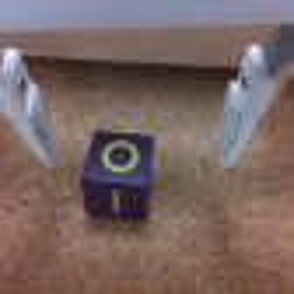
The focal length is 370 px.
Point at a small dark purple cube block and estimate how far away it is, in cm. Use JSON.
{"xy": [117, 180], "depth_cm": 18.6}
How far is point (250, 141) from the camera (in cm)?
25.5
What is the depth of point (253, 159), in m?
0.244
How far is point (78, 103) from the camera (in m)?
0.275
